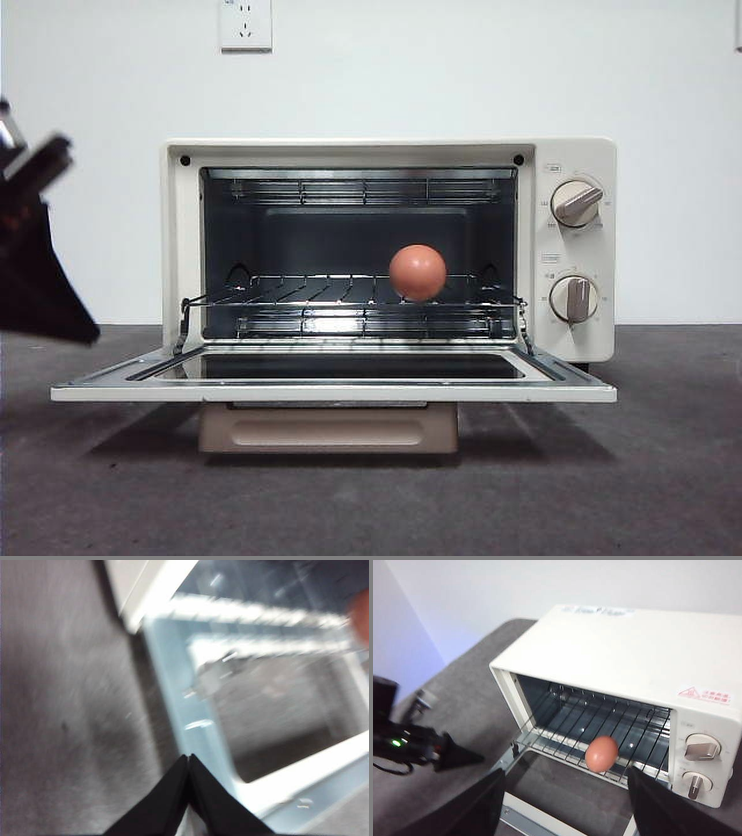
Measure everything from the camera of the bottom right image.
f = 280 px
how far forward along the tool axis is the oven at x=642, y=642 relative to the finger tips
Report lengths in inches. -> About 12.1 inches
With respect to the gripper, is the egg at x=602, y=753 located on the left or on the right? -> Right
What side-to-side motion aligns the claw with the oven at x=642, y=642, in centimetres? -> Right: 11.0 centimetres
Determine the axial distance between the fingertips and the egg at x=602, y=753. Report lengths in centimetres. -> About 26.2 centimetres
